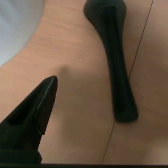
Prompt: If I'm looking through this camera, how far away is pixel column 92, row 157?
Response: Roughly 12.8 cm from the viewpoint.

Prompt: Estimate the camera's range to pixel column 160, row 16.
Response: It's 16.6 cm away.

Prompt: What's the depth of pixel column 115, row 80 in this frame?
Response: 13.3 cm or so.

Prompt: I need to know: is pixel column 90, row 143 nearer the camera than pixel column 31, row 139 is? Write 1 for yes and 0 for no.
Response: 0

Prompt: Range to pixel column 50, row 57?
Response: Looks like 16.1 cm.

